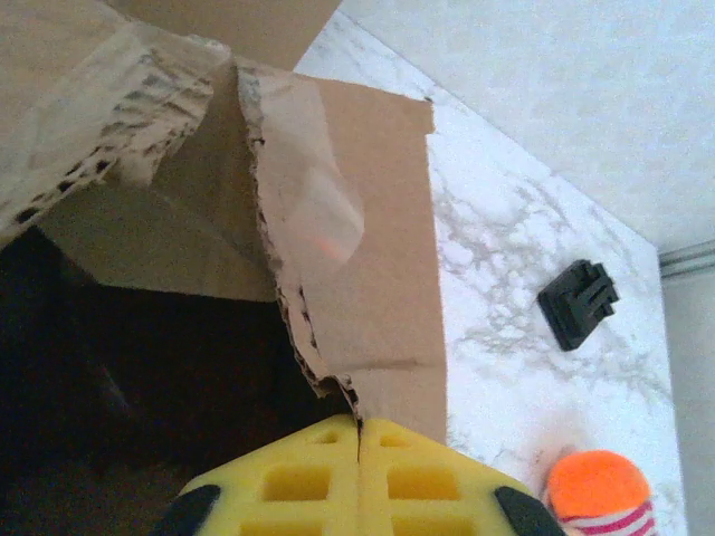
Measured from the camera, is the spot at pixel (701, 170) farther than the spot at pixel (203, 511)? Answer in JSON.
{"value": true}
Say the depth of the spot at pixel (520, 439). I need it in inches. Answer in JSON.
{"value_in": 15.8}
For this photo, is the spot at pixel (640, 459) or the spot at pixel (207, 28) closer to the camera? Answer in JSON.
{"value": "spot at pixel (207, 28)"}
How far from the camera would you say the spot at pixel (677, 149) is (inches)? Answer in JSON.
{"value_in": 19.4}
